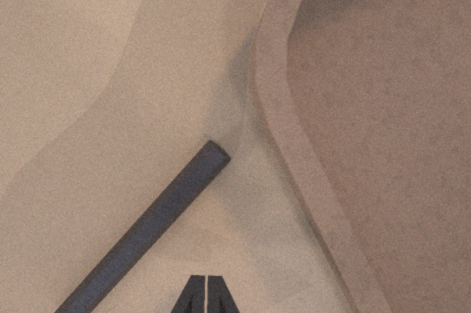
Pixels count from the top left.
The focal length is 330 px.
1. Is the driver bit less than 1 cm from where the fingers end? True or false?
False
2. How far would my fingertips travel in a straight line to get to the point at 375,15? (Unit: centimetres) Round it. Tell me briefly.
10 cm in a straight line.
3. Does the point at 148,290 appear on the left or right relative to the tool tip? Tell me briefly.
Easy: left.
